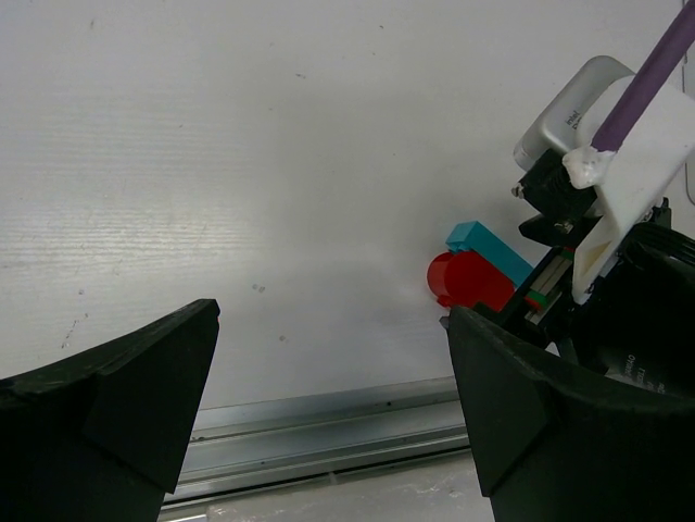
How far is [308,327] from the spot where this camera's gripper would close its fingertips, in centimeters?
17.2

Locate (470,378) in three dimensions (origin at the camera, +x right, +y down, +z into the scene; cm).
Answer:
(3.5, 3.2, 12.1)

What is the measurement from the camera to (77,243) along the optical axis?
0.927 feet

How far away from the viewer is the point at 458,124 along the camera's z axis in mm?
345

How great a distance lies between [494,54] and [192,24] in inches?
9.39

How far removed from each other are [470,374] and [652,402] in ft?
0.196

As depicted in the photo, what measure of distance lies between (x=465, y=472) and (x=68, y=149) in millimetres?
376

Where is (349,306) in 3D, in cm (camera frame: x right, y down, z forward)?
(0.1, 3.1, 32.4)

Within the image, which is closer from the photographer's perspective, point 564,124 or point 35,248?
point 564,124

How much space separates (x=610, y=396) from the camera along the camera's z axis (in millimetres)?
69

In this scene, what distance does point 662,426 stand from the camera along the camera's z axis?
0.048m

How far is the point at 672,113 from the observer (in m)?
0.133

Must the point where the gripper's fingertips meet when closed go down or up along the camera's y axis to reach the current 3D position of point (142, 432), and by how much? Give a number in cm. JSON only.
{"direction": "down", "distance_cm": 2.2}

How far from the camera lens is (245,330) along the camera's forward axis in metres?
0.307

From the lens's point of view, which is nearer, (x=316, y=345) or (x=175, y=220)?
(x=175, y=220)

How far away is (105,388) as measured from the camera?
83 mm

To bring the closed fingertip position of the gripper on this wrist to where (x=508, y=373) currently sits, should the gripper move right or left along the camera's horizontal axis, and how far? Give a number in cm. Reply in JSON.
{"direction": "right", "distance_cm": 4.1}

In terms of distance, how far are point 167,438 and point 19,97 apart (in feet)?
0.920

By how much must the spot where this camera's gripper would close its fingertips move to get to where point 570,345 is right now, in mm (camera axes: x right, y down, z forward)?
(100, 17, 29)

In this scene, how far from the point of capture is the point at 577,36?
371mm

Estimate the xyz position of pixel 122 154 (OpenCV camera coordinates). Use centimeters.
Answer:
(-15.4, -7.5, 28.9)

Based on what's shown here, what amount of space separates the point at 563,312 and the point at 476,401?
81 millimetres

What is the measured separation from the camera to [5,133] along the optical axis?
0.896 feet

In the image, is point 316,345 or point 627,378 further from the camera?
point 316,345

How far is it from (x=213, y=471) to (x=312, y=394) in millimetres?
91

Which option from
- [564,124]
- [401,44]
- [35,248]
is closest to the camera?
[564,124]

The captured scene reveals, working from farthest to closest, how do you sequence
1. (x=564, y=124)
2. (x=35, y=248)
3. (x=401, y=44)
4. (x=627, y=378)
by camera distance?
(x=401, y=44), (x=35, y=248), (x=627, y=378), (x=564, y=124)
